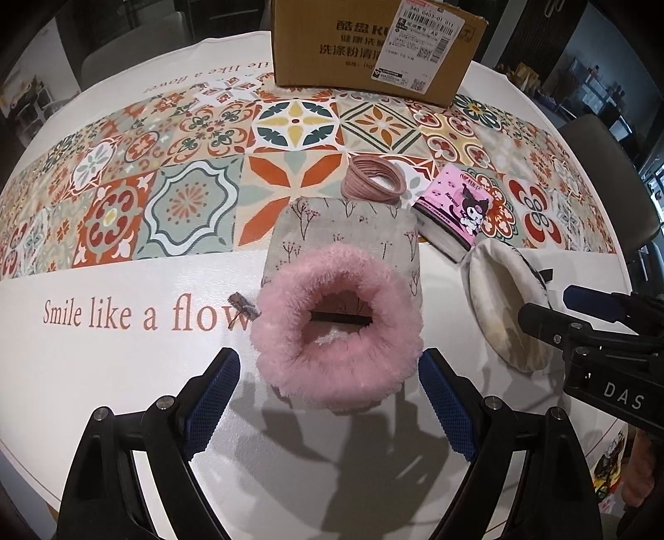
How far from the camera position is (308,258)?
0.350 ft

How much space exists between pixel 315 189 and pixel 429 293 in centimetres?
11.5

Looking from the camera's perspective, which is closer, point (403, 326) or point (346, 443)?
point (403, 326)

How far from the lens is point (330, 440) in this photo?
5.22 inches

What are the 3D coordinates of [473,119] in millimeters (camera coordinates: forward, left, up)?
(261, -203, 228)

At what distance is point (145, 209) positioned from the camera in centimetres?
17.3

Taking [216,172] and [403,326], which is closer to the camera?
[403,326]

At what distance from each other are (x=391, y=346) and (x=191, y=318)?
0.410ft

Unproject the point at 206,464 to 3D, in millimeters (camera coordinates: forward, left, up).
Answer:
(118, 78, -116)

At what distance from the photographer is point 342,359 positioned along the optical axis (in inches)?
4.58

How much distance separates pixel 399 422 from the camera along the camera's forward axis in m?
0.139

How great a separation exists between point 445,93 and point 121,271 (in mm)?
398

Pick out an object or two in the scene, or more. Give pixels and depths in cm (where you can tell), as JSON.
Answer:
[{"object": "open cardboard box", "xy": [374, 46]}, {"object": "pink fur cuff", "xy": [337, 332], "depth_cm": 15.4}, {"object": "round table", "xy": [83, 374]}]

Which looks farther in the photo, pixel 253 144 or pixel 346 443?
pixel 253 144

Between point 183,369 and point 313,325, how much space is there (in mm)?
90

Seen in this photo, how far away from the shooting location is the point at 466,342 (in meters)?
0.159

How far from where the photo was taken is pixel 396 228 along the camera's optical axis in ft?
0.496

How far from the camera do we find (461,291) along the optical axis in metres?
0.171
